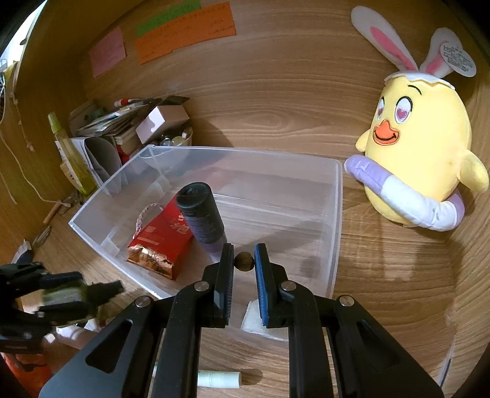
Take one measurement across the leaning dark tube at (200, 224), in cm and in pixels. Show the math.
Real span ≈ 2.4 cm
Edges: (190, 230), (219, 213)
Apparent span = sqrt((219 - 190)^2 + (230 - 213)^2) = 34 px
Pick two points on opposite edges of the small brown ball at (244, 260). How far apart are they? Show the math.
Real span ≈ 1.3 cm
Edges: (244, 251), (244, 271)
Apparent span = 271 - 251 = 20 px
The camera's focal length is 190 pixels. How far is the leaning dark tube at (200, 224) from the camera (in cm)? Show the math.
Distance = focal length * real span / apparent span = 190 * 2.4 / 34 = 13.4 cm
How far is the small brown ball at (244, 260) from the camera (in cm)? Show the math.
Distance = focal length * real span / apparent span = 190 * 1.3 / 20 = 12.3 cm
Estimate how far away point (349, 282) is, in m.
0.147
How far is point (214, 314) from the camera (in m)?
0.064
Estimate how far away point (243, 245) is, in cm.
20.0
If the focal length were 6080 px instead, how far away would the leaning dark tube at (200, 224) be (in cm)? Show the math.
Distance = focal length * real span / apparent span = 6080 * 2.4 / 34 = 429.2 cm
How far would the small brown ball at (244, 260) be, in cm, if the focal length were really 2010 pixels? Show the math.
Distance = focal length * real span / apparent span = 2010 * 1.3 / 20 = 130.7 cm
